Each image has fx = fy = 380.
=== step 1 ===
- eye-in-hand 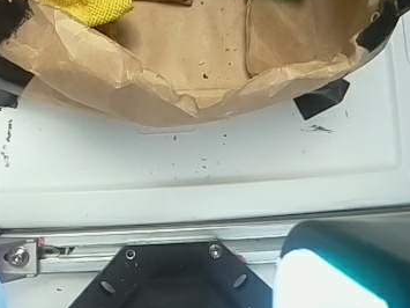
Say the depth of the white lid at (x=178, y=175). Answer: about 28.6 centimeters
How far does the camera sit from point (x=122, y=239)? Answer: about 27.5 centimeters
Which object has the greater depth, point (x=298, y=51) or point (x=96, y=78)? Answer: point (x=298, y=51)
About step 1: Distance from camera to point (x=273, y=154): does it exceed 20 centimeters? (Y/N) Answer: Y
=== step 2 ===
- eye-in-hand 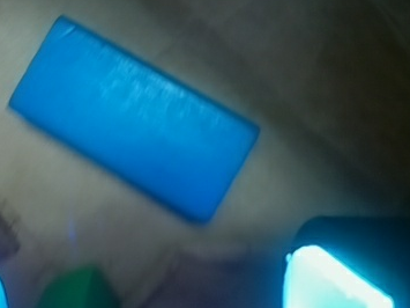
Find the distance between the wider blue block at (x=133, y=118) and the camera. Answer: about 9.6 centimeters
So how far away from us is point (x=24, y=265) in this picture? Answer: about 10.4 centimeters
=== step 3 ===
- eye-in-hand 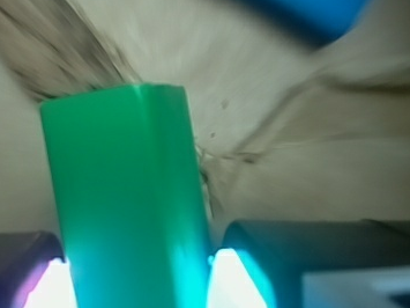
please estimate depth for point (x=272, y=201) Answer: about 10.8 centimeters
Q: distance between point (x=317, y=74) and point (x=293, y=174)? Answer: about 2.7 centimeters
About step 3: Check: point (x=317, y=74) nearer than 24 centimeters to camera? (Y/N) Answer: Y
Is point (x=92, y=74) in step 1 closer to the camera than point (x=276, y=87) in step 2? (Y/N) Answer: N
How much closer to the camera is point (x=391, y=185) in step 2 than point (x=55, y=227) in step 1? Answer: 15.2 centimeters
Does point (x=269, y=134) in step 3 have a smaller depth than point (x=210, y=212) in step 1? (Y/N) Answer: Y
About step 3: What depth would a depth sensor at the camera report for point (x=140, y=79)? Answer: about 9.9 centimeters
